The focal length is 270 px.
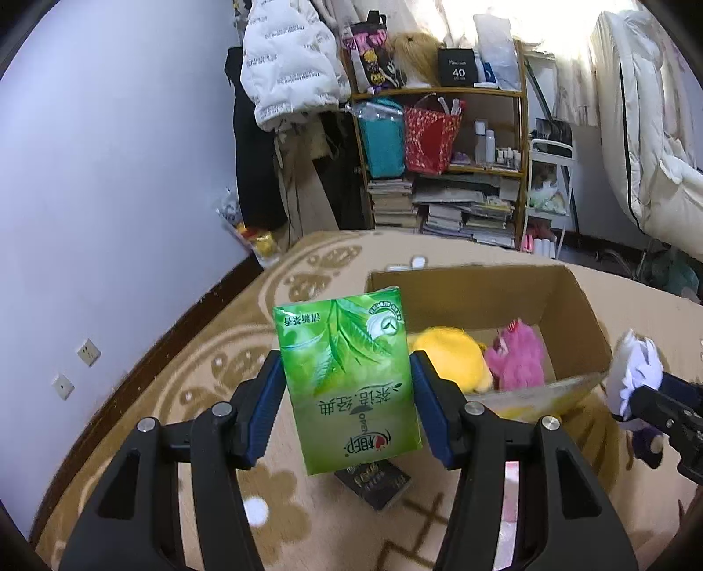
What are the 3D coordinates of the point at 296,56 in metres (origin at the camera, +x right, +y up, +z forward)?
(-0.166, 0.747, 0.630)

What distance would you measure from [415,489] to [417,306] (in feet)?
0.688

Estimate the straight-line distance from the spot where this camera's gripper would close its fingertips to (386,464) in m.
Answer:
0.169

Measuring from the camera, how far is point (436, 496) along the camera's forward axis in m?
0.199

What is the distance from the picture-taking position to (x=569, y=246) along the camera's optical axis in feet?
3.559

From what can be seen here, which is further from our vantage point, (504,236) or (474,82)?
(504,236)

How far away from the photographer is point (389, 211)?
1.164 metres

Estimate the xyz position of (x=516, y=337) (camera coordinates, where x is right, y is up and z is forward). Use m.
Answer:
(0.191, -0.058, 0.262)

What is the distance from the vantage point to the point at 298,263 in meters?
0.580

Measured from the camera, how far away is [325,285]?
0.494 metres

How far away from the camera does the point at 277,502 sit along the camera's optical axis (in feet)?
0.698

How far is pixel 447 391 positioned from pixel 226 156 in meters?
1.349

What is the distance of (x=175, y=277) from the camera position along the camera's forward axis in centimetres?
102.7

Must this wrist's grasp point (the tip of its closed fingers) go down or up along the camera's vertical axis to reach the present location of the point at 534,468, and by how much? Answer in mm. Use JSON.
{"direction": "down", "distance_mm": 19}

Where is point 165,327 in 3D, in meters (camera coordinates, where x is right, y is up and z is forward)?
(-0.820, -0.185, 1.016)

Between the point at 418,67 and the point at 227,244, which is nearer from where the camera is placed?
the point at 418,67

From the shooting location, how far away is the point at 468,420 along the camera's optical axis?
0.235ft

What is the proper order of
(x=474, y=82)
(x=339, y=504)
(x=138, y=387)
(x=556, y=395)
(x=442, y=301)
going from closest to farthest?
(x=556, y=395)
(x=339, y=504)
(x=442, y=301)
(x=474, y=82)
(x=138, y=387)

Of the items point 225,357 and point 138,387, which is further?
point 138,387

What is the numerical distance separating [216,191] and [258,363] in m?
1.040

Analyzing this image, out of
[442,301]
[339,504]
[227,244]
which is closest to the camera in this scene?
[339,504]

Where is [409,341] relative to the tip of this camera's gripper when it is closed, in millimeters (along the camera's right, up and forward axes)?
(70, -26, 166)

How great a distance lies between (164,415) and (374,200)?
109.2 cm

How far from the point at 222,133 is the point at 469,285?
4.186 ft

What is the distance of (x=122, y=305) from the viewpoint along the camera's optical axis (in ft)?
2.690

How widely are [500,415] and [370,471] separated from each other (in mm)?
134

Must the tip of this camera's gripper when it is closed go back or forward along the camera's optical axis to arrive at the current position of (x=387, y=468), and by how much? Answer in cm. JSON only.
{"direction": "forward", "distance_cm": 8.6}
